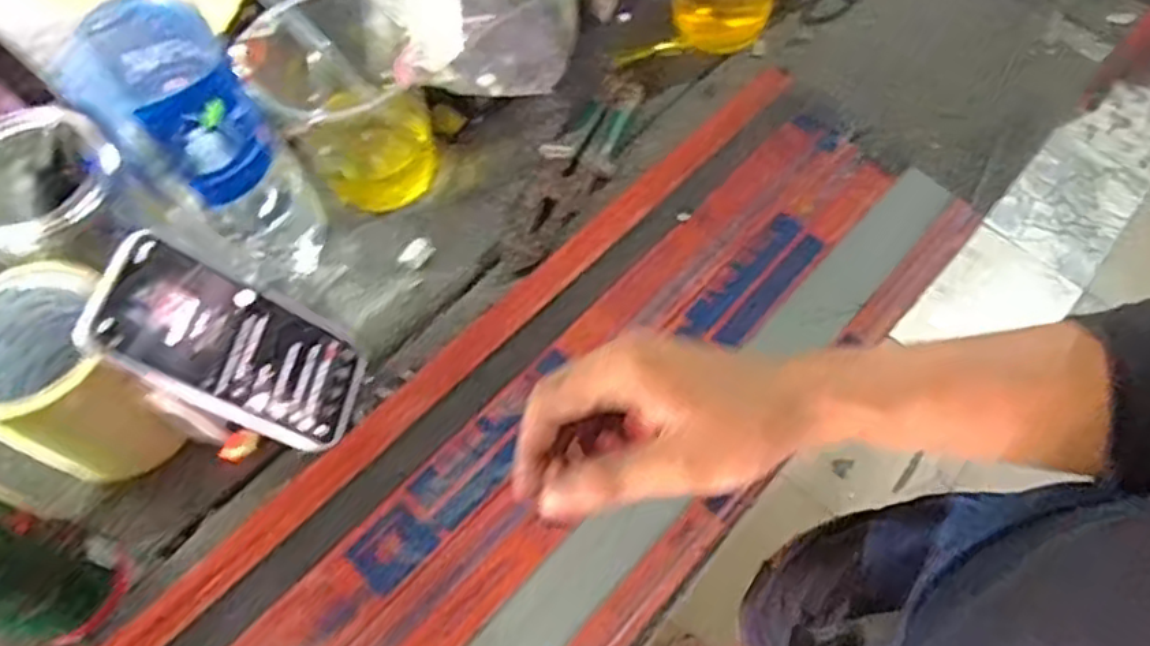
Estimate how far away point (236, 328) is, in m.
0.497
